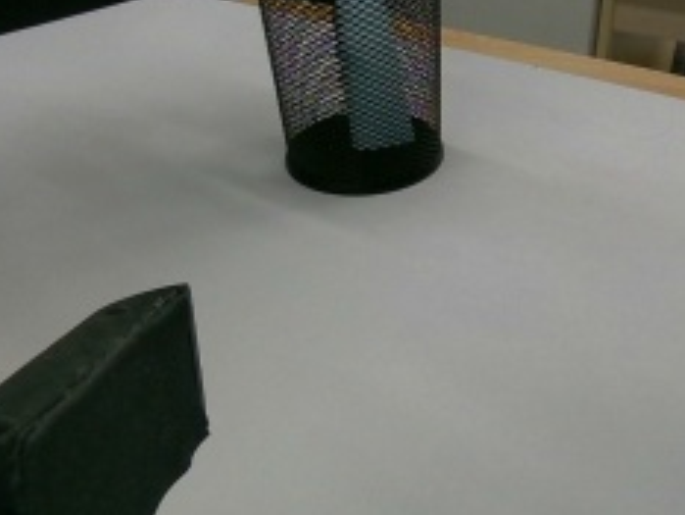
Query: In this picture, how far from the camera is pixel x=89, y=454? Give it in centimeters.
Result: Somewhere near 7 centimetres.
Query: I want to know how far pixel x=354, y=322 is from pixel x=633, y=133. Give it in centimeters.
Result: Around 21 centimetres.
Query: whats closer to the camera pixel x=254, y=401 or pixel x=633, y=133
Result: It looks like pixel x=254, y=401 is nearer.
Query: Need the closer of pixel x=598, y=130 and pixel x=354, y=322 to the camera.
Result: The closer one is pixel x=354, y=322.
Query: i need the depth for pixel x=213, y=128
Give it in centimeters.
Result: I'd say 39 centimetres.
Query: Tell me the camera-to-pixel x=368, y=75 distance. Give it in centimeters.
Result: I'd say 28 centimetres.
